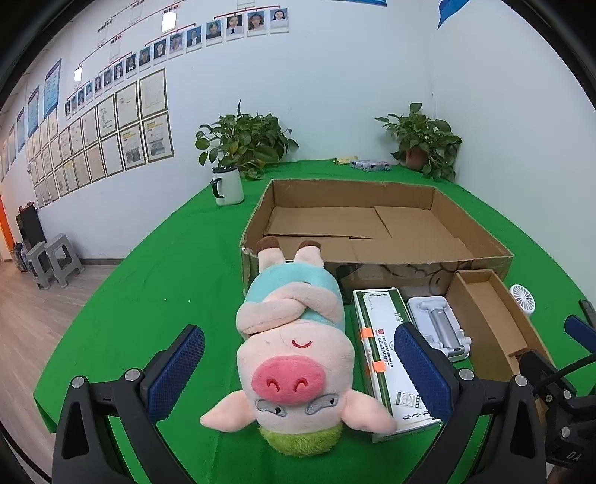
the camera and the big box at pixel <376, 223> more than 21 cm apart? yes
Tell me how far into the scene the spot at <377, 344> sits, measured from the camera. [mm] 205
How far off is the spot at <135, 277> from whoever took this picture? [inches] 14.8
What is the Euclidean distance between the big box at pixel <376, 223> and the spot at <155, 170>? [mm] 1693
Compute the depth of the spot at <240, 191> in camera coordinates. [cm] 67.3
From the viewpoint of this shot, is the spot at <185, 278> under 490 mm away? yes
